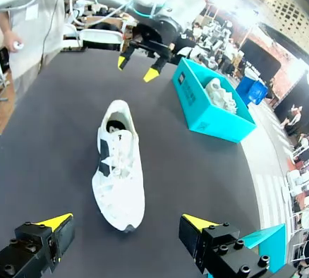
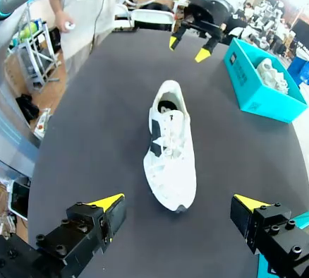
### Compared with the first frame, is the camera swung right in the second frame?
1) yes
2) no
2

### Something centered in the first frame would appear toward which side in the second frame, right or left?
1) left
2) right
2

